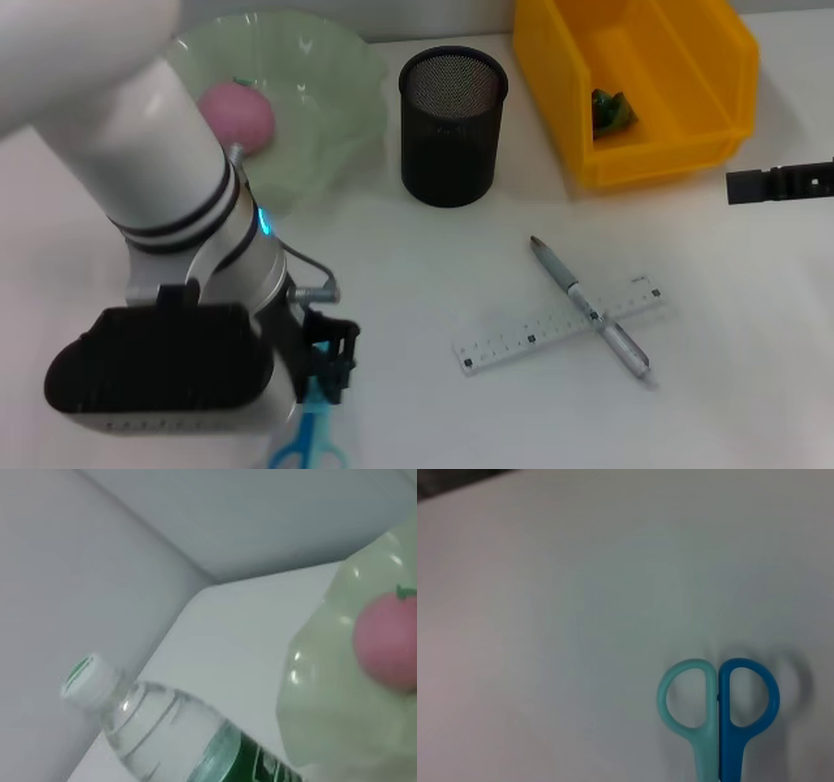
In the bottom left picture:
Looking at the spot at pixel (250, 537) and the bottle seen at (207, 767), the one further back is the spot at pixel (250, 537).
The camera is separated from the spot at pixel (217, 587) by 38.9 in.
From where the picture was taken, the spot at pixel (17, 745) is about 37.7 in away.
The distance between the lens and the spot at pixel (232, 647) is 33.5 in.
